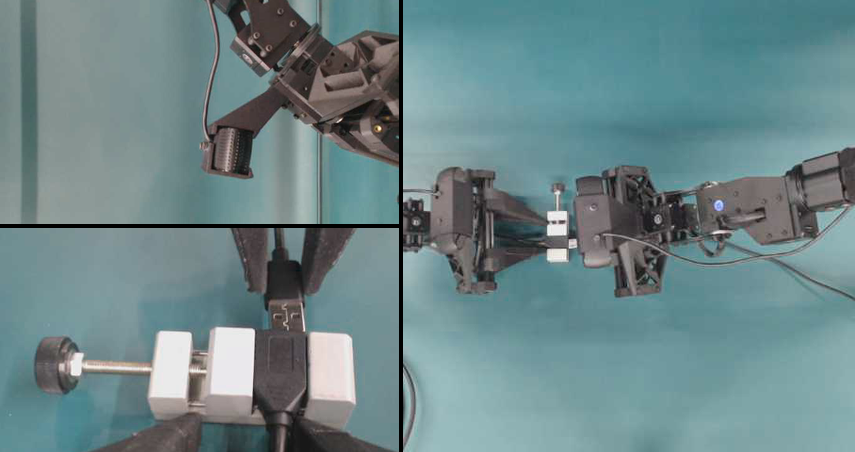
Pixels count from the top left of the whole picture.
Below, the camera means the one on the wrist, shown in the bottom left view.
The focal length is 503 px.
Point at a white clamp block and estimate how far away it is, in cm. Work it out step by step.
Pixel: (232, 370)
Edge pixels: (225, 415), (228, 327)
Apparent size = sqrt((228 - 225)^2 + (415 - 327)^2) = 88 px
Physical size ≈ 2.7 cm
Distance from the camera = focal length * physical size / apparent size = 503 * 2.7 / 88 = 15.4 cm
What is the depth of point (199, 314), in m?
0.19
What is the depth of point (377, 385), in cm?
17.5
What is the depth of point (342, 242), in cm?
15.1
